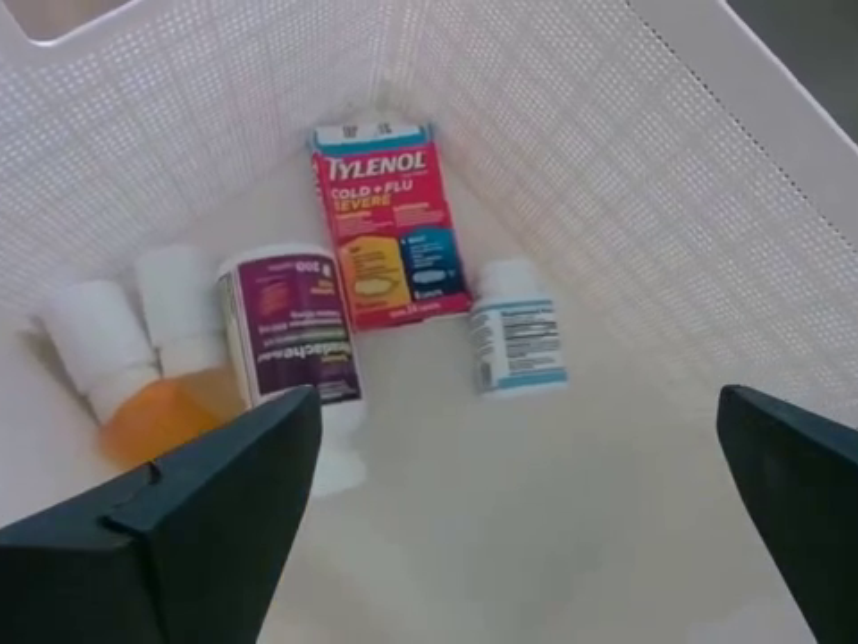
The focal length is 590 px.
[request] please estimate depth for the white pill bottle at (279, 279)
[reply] Approximately 300 millimeters.
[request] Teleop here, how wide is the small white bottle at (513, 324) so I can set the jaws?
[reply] Approximately 57 millimeters.
